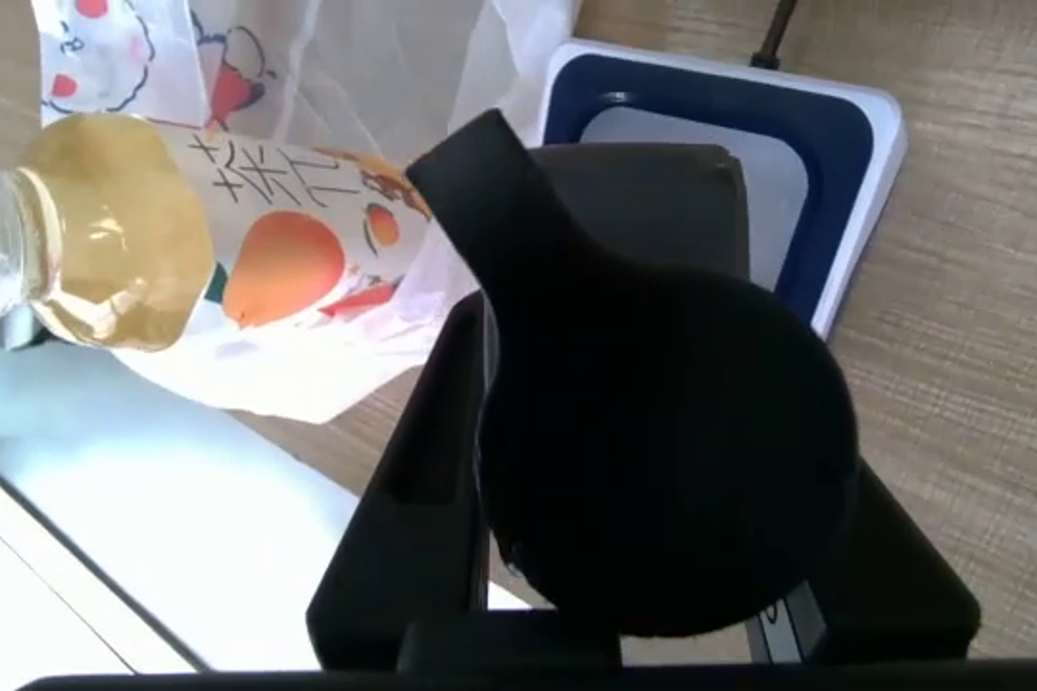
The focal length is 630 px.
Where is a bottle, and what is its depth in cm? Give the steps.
Location: (169, 233)
Opposite edges: (153, 350), (184, 130)
Size in the image = √((184 − 153)² + (350 − 130)²) = 222 px
Physical size ≈ 6.5 cm
Depth = focal length × physical size ÷ size in the image = 630 × 6.5 ÷ 222 = 18.4 cm
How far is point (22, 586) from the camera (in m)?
1.923
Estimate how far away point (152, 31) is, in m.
0.265
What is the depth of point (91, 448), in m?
1.830
